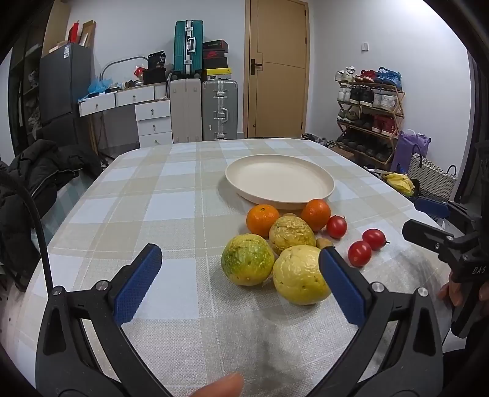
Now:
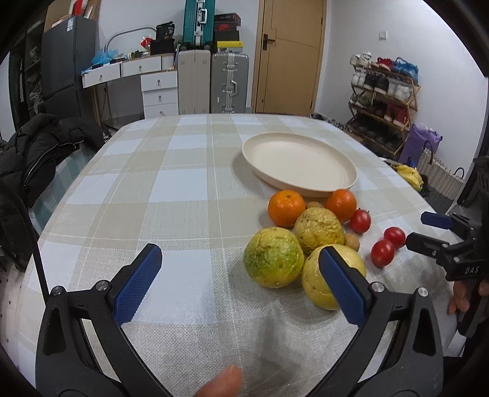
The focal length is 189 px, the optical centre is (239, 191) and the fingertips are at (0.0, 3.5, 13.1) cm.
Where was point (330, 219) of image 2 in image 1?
[298, 224]
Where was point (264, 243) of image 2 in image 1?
[235, 245]
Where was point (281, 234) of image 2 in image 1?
[251, 237]
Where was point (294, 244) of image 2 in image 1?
[262, 245]
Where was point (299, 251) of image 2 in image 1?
[268, 252]
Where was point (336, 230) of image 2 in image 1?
[304, 233]
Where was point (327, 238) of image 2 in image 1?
[296, 241]
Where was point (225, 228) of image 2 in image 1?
[208, 240]
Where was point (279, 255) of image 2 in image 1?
[247, 253]
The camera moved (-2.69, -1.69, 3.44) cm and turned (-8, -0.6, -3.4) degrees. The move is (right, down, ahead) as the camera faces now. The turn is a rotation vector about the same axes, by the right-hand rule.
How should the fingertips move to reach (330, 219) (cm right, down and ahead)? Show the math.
In image 1: (298, 224)
Lens distortion: too large to triangulate
Estimated depth ≈ 19.0 cm
Right of the camera ≈ 10.0 cm
Down from the camera ≈ 3.0 cm
From the fingertips = (right, down, depth) − fingertips = (10.0, 3.0, 19.0) − (0.0, 3.5, 13.1) = (10.0, -0.5, 5.9) cm
Between the fingers? no
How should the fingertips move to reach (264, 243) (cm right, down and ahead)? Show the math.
In image 1: (235, 245)
Lens distortion: small
Corrected for the turn = (235, 245) rotated by (8, 0.6, 3.4) degrees = (235, 217)
Shift in x = 235 − 264 = -29 px
Pixels from centre = 235 − 239 = -4 px
Depth = (focal length × move right − pixels from centre × move ahead) ÷ shift = (189 × (-2.69) − (-4) × 3.44) ÷ (-29) = (-508.41 − (-13.76)) ÷ (-29) = -494.65 ÷ (-29) = 17.1 cm
Right of the camera ≈ 2.3 cm
Down from the camera ≈ 4.9 cm
From the fingertips = (right, down, depth) − fingertips = (2.3, 4.9, 17.1) − (0.0, 3.5, 13.1) = (2.3, 1.4, 4.0) cm
Between the fingers? no
